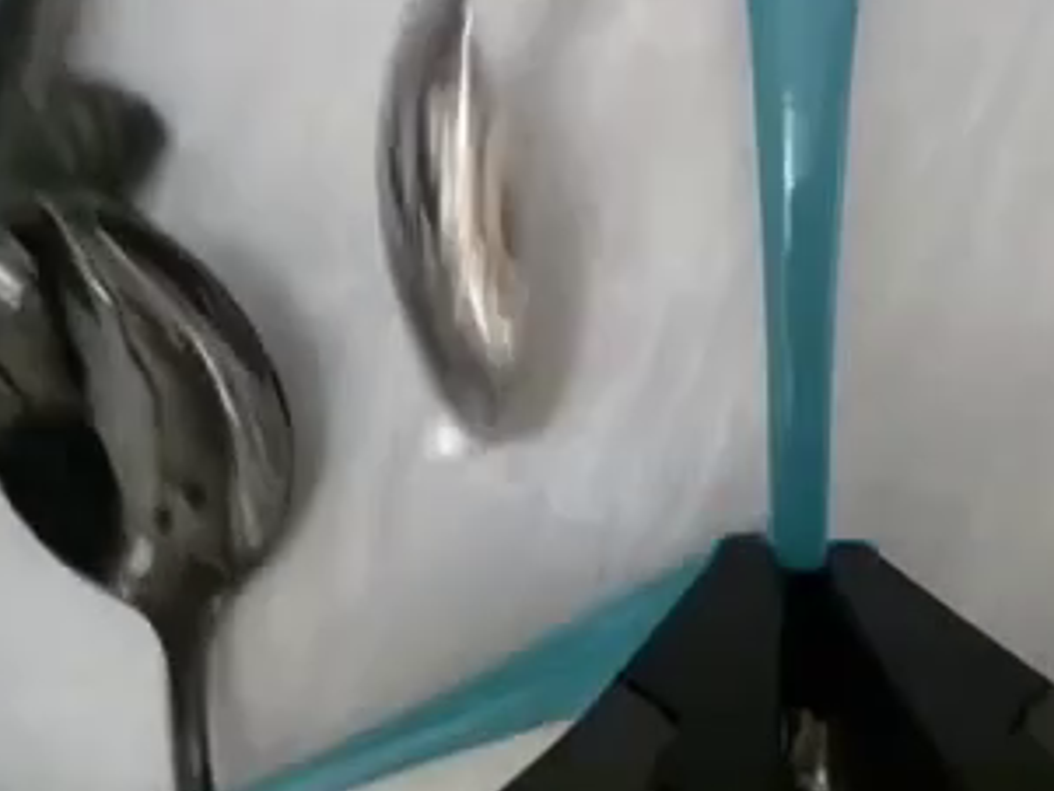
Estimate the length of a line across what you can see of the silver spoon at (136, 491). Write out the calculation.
Actual size ≈ 3.2 cm
Edge pixels: (45, 543), (286, 407)
Size in the image = √((286 - 45)² + (543 - 407)²) = 277 px
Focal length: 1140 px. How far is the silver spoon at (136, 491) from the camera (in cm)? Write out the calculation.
Depth = focal length · actual size / size in the image = 1140 · 3.2 / 277 = 13.2 cm
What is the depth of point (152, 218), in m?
0.15
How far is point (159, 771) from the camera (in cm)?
14.9
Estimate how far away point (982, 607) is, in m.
0.15
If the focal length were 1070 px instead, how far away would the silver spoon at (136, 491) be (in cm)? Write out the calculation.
Depth = focal length · actual size / size in the image = 1070 · 3.2 / 277 = 12.4 cm
